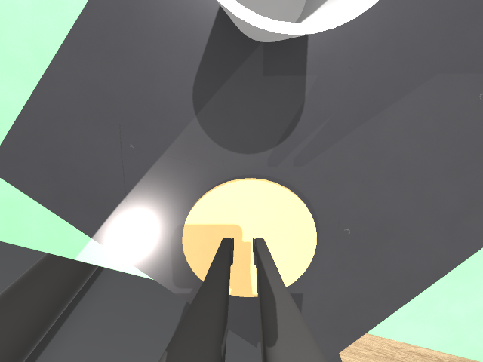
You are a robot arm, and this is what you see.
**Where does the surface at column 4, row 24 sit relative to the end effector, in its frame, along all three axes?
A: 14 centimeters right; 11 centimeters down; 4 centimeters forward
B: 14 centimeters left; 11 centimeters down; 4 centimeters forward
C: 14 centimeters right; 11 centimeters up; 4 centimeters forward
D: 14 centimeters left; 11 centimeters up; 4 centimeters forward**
D

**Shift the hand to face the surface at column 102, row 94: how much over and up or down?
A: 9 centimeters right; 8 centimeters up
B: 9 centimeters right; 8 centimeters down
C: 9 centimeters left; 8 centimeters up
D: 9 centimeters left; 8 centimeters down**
C

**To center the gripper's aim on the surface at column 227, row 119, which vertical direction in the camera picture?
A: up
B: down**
A

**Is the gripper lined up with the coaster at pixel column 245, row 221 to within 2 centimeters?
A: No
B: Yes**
B

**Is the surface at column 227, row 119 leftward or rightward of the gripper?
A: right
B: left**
B

